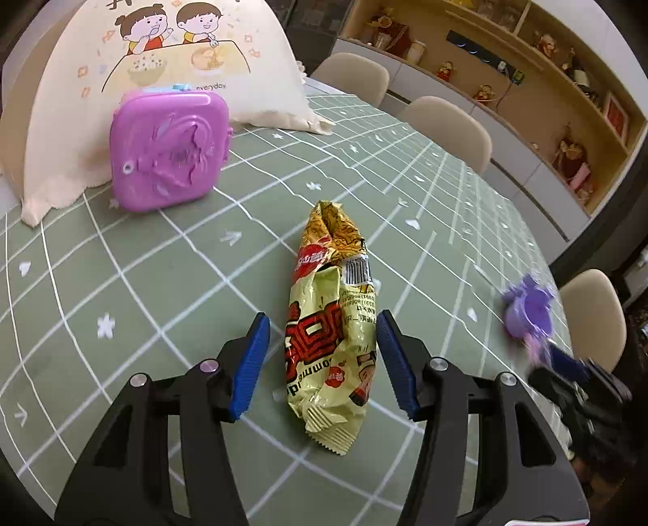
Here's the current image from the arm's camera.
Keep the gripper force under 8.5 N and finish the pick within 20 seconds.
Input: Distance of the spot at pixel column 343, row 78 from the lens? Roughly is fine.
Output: 932mm
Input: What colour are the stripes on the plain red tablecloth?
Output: The tablecloth isn't plain red; it is green with white lines.
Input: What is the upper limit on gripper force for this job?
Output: 8.5 N
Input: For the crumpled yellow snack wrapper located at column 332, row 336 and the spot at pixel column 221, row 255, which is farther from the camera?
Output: the spot at pixel column 221, row 255
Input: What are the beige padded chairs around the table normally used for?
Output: sitting on
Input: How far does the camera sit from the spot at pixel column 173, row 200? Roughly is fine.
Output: 149mm
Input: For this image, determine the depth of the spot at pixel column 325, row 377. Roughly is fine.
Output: 107mm
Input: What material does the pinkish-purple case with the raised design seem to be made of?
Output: plastic
